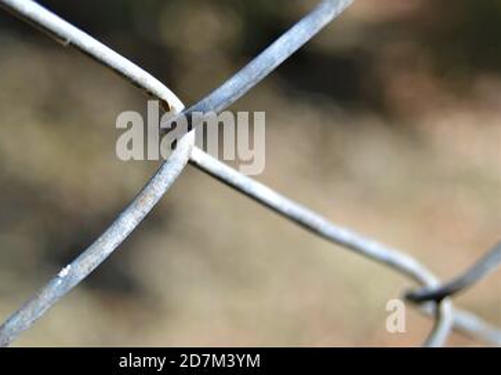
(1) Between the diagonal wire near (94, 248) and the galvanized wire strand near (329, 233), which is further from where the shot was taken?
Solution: In this photo, of the galvanized wire strand near (329, 233) and the diagonal wire near (94, 248), the more distant one is the galvanized wire strand.
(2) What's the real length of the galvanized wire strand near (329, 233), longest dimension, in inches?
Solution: The longest side of the galvanized wire strand near (329, 233) is approximately 2.1 in.
